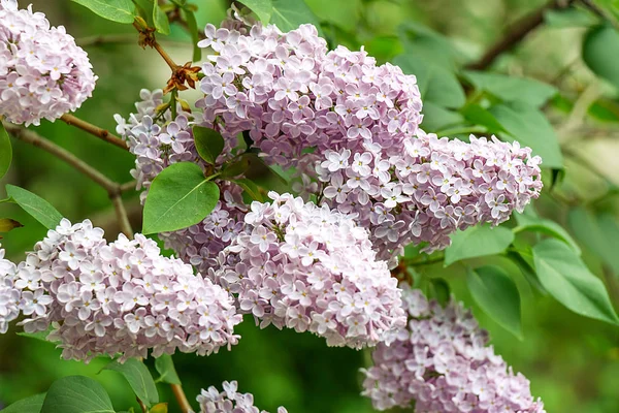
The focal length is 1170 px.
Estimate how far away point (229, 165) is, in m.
0.661
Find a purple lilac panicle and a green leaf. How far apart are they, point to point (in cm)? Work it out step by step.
Purple lilac panicle: pixel (311, 273), depth ~ 60.1 cm
Green leaf: pixel (512, 88), depth ~ 94.9 cm
Offset in the image plane ~ 21.0 cm
Depth offset = 94.9 - 60.1 = 34.8 cm
Total distance = sqrt(offset in the image plane**2 + depth offset**2) = sqrt(21.0**2 + 34.8**2) = 40.6 cm
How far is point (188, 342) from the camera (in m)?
0.604
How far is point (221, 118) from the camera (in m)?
0.657
